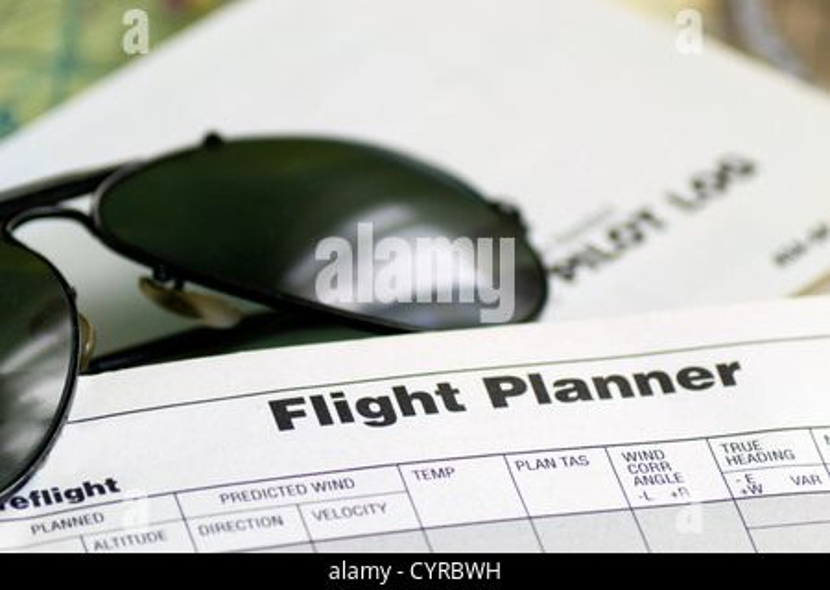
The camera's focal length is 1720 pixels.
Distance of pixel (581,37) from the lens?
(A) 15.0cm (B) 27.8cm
(B)
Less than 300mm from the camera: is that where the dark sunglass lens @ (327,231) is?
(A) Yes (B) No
(A)
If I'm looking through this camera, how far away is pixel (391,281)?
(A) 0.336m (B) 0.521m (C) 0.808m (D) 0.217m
(D)
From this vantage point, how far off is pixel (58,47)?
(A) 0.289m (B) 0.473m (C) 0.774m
(A)
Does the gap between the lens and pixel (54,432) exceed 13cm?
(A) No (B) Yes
(B)
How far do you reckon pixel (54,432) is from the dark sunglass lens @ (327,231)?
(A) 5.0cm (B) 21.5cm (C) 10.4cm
(A)
